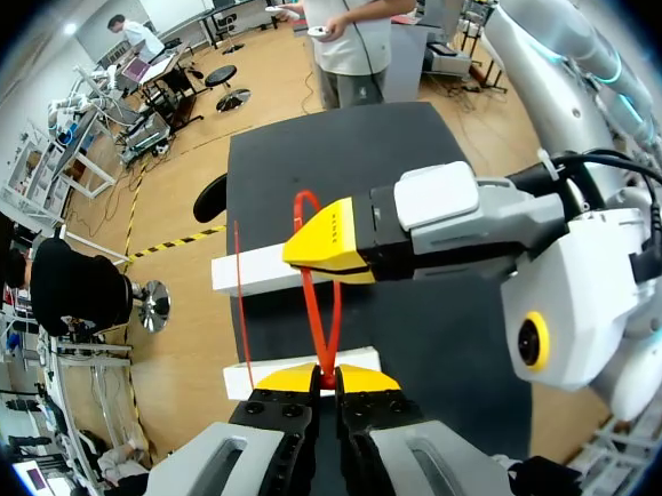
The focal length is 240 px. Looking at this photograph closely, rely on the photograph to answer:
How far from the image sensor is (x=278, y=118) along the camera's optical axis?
175.3 centimetres

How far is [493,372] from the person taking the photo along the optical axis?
0.411 metres

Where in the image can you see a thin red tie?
(316, 321)

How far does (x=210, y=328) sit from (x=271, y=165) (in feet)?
3.635

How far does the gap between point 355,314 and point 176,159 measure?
2157mm

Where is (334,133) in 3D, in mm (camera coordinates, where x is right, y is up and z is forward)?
(10, 338, 656)

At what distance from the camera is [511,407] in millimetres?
368

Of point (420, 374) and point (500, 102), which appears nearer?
point (420, 374)

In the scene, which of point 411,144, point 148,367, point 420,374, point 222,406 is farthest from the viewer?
point 148,367

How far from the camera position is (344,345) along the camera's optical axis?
474 millimetres

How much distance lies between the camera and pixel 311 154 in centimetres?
63.6

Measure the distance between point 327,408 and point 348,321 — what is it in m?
0.197

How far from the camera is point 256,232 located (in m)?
0.575

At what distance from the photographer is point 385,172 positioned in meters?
0.597

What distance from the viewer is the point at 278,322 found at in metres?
0.501

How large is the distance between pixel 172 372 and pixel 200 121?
2197mm

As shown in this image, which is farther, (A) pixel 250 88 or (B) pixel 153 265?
(A) pixel 250 88

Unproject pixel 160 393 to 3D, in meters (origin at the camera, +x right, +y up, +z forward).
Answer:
(-1.206, -1.004, 1.153)
